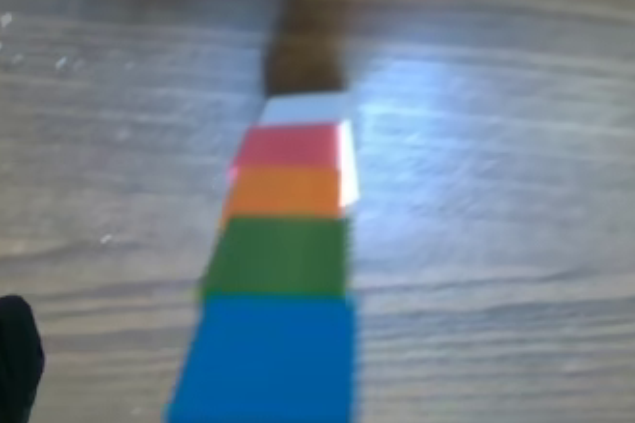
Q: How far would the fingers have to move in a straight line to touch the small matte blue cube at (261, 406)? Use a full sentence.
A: The Euclidean distance from the gripper fingertips to the small matte blue cube at (261, 406) is 0.017 metres.
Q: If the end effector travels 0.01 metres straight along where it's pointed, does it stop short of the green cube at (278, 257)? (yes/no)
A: Yes
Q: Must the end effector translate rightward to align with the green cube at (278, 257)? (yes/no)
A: No
